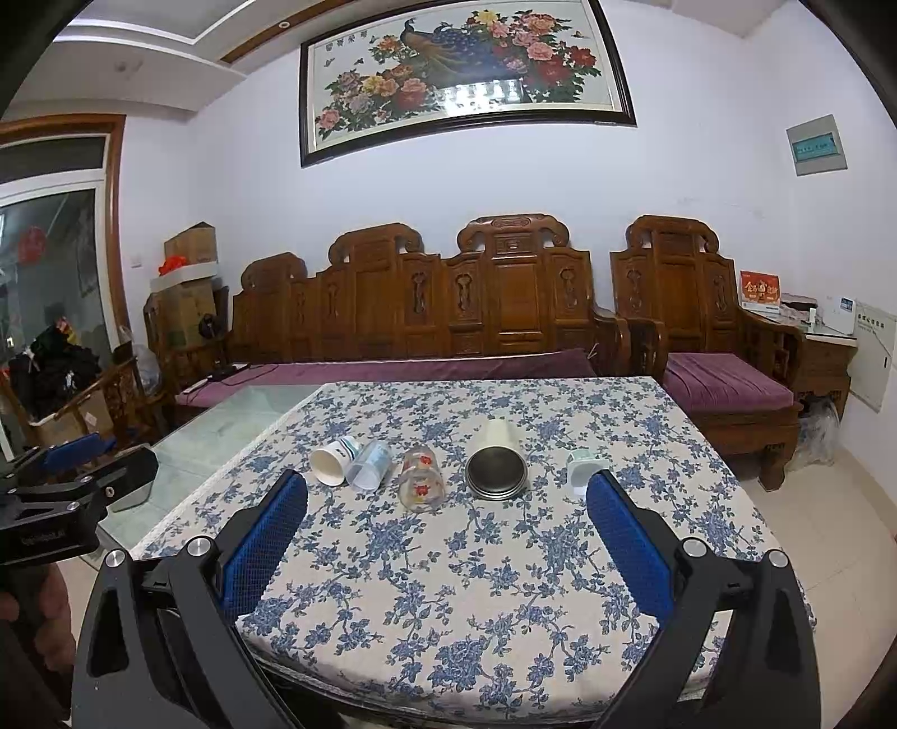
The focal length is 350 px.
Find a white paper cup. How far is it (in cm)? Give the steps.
Location: (334, 460)
Edges: (328, 443), (345, 477)
Span in pixels = √((345 − 328)² + (477 − 443)²) = 38 px
True span ≈ 6.3 cm
Depth = focal length × true span ÷ span in pixels = 350 × 6.3 ÷ 38 = 58.0 cm
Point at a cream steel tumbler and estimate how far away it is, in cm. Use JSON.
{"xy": [496, 460], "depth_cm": 48.5}
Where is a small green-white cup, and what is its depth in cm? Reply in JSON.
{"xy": [583, 470], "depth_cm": 45.8}
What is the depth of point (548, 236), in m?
1.470
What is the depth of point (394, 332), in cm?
168.6
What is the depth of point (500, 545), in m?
0.403
